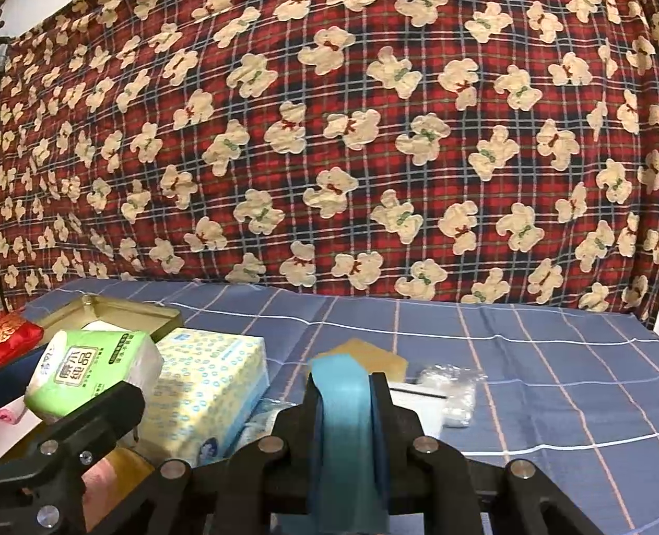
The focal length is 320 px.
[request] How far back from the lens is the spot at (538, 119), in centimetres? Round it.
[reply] roughly 35 centimetres
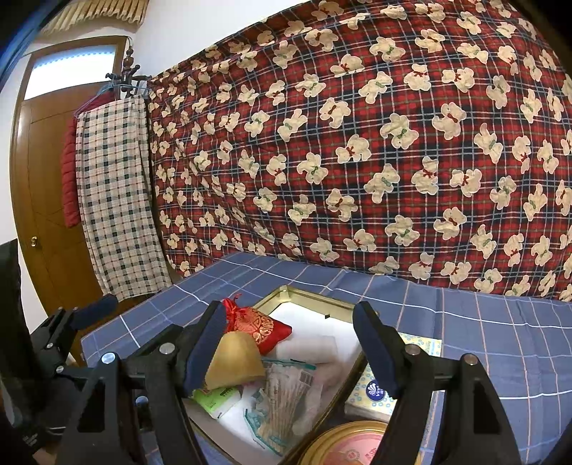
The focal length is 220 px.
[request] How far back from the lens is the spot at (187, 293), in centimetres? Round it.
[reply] roughly 50 centimetres
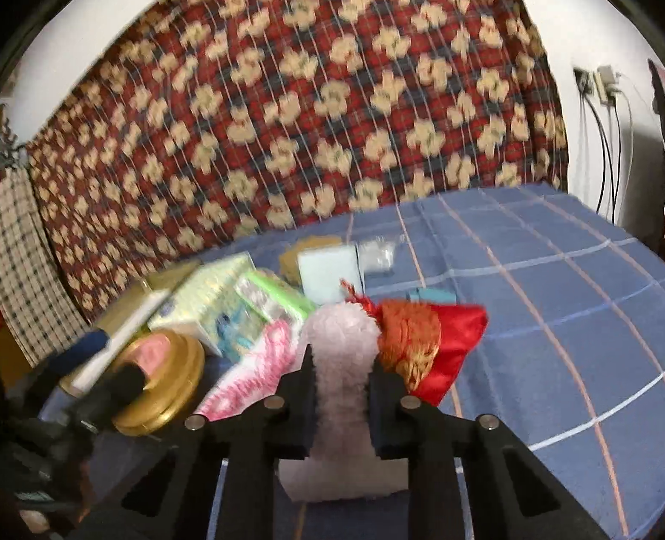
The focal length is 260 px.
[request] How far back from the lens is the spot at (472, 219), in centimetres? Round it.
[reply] roughly 35 centimetres
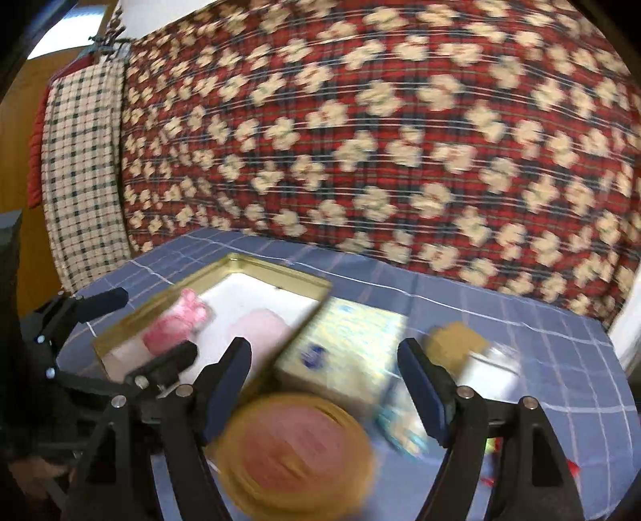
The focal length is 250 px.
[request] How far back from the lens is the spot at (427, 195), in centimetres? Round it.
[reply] roughly 41 centimetres
